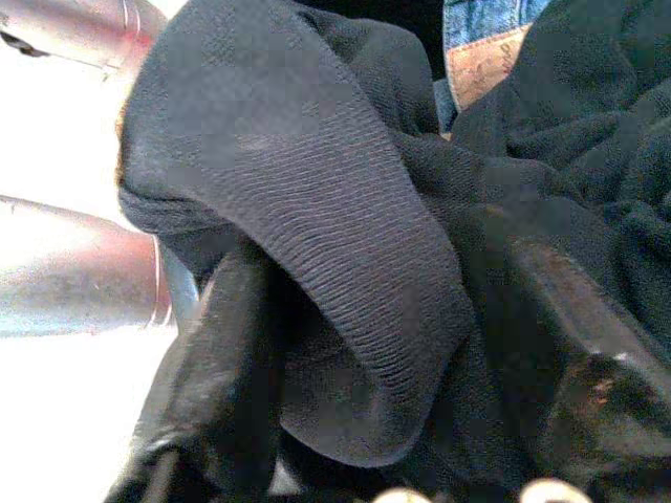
Question: Pick the nearer of the point at [587, 111] and the point at [255, 62].
Answer: The point at [255, 62].

Question: Pick the nearer of the point at [560, 114] and the point at [203, 63].
Answer: The point at [203, 63].

